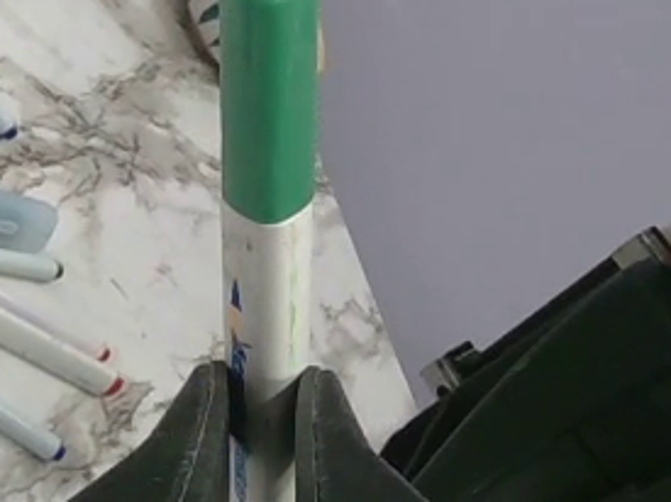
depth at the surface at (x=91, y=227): 17.6 inches
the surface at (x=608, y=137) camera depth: 27.1 inches
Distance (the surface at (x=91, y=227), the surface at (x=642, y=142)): 16.2 inches
